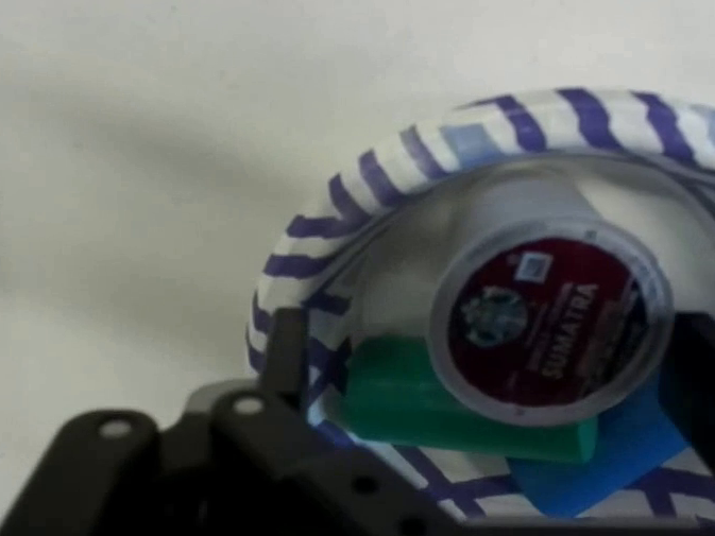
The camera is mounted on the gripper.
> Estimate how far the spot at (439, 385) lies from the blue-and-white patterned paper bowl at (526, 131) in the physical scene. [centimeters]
7.5 cm
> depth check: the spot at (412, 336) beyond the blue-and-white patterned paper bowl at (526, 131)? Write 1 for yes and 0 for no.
1
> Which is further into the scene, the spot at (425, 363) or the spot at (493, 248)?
The spot at (425, 363)
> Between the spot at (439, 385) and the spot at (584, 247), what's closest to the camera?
The spot at (584, 247)
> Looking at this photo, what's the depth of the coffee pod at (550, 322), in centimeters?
16.7 cm
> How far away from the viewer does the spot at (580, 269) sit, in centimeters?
16.1 cm
